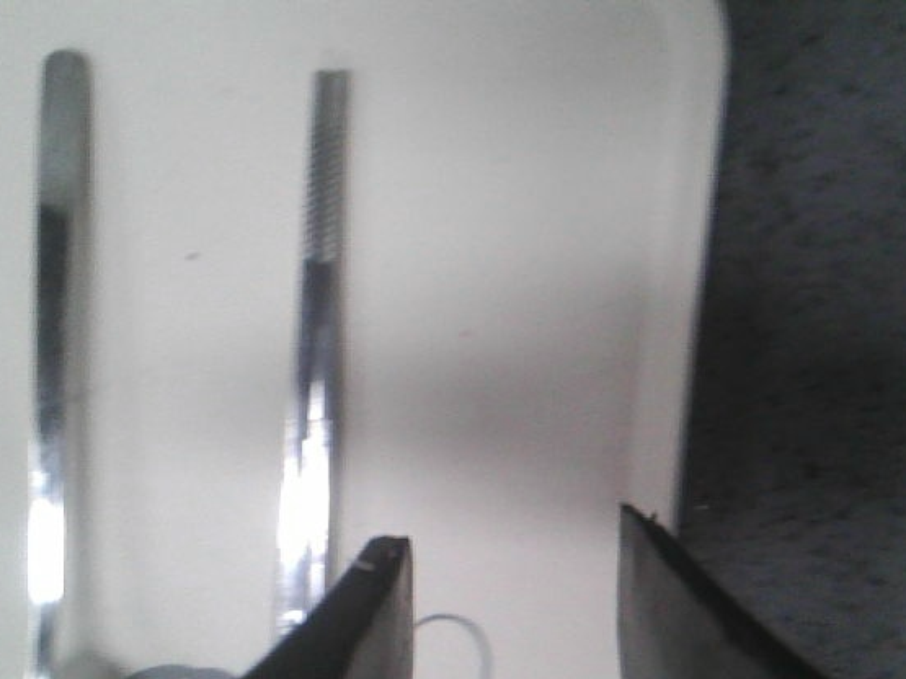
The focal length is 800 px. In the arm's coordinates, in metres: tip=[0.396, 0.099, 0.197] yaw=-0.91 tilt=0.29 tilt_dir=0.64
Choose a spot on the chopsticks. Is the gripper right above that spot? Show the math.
Chopsticks: at (315, 376)
Where the gripper would land: (521, 487)
Offset right in the image ≈ -0.047 m
Offset up in the image ≈ 0.028 m
Image right, in the arm's axes = (cos(yaw), sin(yaw)) = (cos(-0.91), sin(-0.91)) = (0.614, -0.790)
Image up, in the arm's axes = (-sin(yaw), cos(yaw)) = (0.790, 0.614)
Move = offset right * image right + offset up * image up = -0.047 * (0.614, -0.790) + 0.028 * (0.790, 0.614) = (-0.007, 0.054) m
Goal = tip + move = (0.396, 0.099) + (-0.007, 0.054) = (0.389, 0.153) m
Length of the move = sqrt((-0.007)^2 + 0.054^2) = 0.054 m
Lined up (within 0.02 m)? 0.054 >= 0.02, so no
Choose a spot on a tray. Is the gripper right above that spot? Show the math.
Tray: at (511, 245)
Where the gripper would land: (521, 487)
Offset right in the image ≈ -0.001 m
Offset up in the image ≈ 0.056 m
Image right, in the arm's axes = (cos(yaw), sin(yaw)) = (cos(-0.91), sin(-0.91)) = (0.614, -0.790)
Image up, in the arm's axes = (-sin(yaw), cos(yaw)) = (0.790, 0.614)
Move = offset right * image right + offset up * image up = -0.001 * (0.614, -0.790) + 0.056 * (0.790, 0.614) = (0.044, 0.035) m
Goal = tip + move = (0.396, 0.099) + (0.044, 0.035) = (0.440, 0.134) m
Length of the move = sqrt(0.044^2 + 0.035^2) = 0.056 m
Lined up (within 0.02 m)? 0.056 >= 0.02, so no
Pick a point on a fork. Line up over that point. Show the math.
Fork: at (46, 408)
Where the gripper would land: (521, 487)
Offset right in the image ≈ -0.106 m
Offset up in the image ≈ 0.022 m
Image right, in the arm's axes = (cos(yaw), sin(yaw)) = (cos(-0.91), sin(-0.91)) = (0.614, -0.790)
Image up, in the arm's axes = (-sin(yaw), cos(yaw)) = (0.790, 0.614)
Move = offset right * image right + offset up * image up = -0.106 * (0.614, -0.790) + 0.022 * (0.790, 0.614) = (-0.048, 0.097) m
Goal = tip + move = (0.396, 0.099) + (-0.048, 0.097) = (0.348, 0.196) m
Length of the move = sqrt((-0.048)^2 + 0.097^2) = 0.108 m
Already lined up (within 0.02 m)? 0.108 >= 0.02, so no
